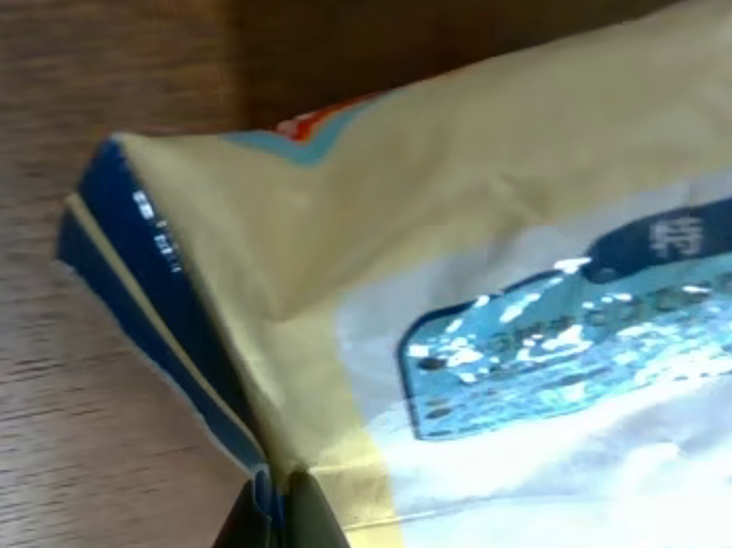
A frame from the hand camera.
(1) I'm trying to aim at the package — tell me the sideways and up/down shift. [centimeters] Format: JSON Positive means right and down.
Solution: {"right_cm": 3.1, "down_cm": -3.3}
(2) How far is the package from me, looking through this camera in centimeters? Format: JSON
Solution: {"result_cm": 8.1}
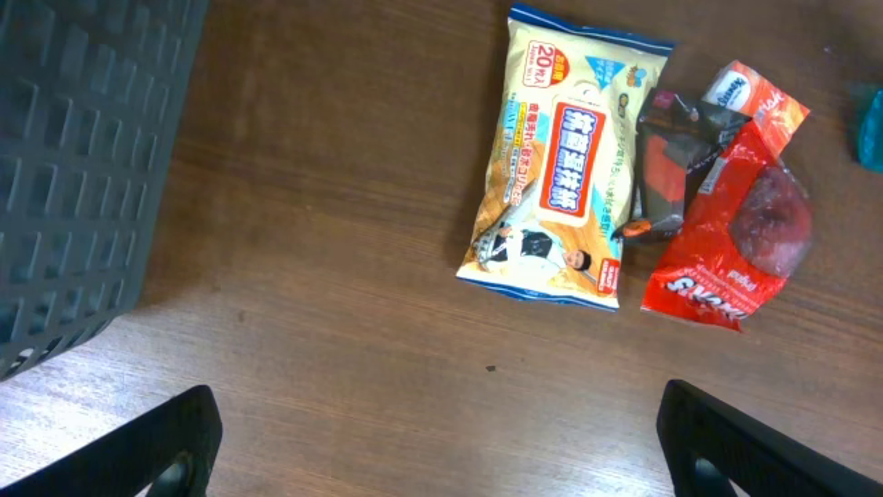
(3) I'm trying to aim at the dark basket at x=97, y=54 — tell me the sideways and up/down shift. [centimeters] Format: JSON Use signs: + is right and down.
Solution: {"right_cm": -19.5, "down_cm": -6.1}
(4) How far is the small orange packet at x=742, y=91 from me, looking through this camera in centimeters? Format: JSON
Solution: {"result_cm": 35.7}
